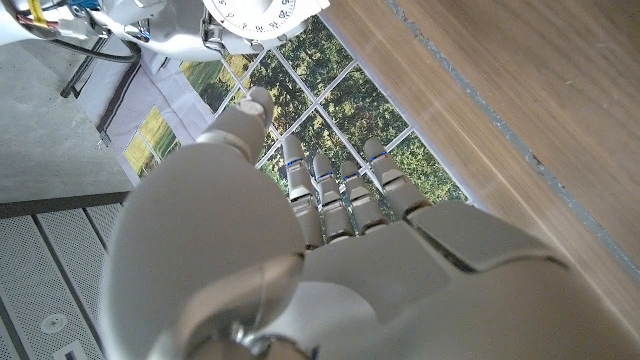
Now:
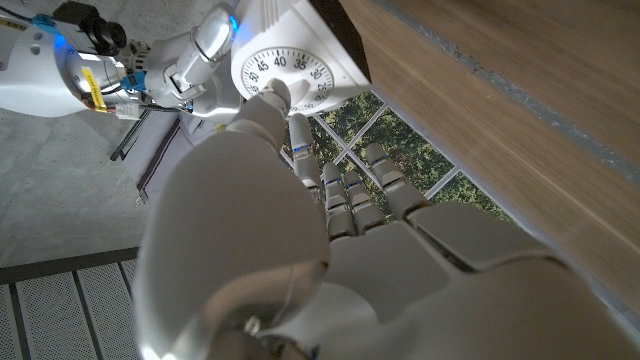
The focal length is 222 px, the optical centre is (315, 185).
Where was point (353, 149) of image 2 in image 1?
[322, 103]
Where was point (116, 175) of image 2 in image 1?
[70, 115]
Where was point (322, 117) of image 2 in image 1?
[293, 67]
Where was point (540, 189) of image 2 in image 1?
[465, 148]
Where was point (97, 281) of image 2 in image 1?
[63, 228]
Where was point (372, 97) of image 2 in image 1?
[343, 51]
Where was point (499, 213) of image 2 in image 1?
[439, 169]
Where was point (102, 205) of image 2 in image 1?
[57, 147]
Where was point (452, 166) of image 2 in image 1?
[407, 126]
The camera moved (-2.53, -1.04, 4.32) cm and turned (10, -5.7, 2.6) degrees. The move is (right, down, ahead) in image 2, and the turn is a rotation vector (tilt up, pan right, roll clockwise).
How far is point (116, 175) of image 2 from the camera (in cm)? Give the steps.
Match in image 1: (70, 115)
Lens distortion: small
Corrected for the turn = (70, 115) rotated by (-10, 5.7, -2.6) degrees = (119, 169)
Disparity in y = 169 - 175 = -6 px, too small to triangulate
Depth by eye ~ 106.6 cm
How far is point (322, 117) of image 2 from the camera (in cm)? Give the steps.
Match in image 1: (293, 67)
Lens distortion: small, but non-square pixels can throw off triangulation
Depth by eye ~ 58.7 cm
